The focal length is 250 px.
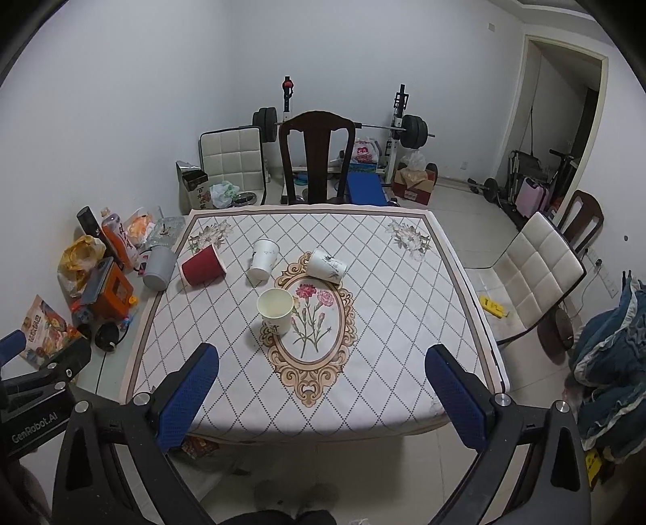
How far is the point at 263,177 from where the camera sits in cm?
148.6

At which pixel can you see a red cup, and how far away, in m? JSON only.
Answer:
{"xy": [202, 265], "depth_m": 0.584}

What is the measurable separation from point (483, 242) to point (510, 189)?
1199 millimetres

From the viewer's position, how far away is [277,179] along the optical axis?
247.5cm

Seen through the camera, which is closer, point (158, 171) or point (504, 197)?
point (158, 171)

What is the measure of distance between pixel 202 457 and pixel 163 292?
0.535 meters

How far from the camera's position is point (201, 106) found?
1212 mm

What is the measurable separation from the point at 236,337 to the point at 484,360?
60.0cm

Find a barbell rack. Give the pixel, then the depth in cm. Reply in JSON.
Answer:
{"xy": [397, 129], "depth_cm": 188.5}

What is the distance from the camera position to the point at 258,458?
0.889m

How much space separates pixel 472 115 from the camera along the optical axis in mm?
1958

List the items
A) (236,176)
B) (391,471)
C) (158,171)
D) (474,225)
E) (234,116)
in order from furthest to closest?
(474,225), (234,116), (236,176), (158,171), (391,471)

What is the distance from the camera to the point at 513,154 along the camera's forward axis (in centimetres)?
209.7

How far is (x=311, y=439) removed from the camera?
0.416m

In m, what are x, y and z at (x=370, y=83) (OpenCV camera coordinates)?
(0.462, -1.791, 1.803)

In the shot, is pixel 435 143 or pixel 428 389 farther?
pixel 435 143

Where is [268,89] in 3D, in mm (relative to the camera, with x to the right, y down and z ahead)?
(-491, -1710, 1799)

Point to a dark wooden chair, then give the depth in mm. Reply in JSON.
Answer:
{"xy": [317, 156], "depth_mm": 1306}

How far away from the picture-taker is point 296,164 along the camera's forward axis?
245.0 cm

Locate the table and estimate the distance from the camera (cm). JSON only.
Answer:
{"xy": [444, 307], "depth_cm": 59.8}

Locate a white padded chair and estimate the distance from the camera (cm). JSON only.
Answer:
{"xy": [532, 274], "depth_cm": 83.4}

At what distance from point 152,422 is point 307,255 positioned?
2.141 ft
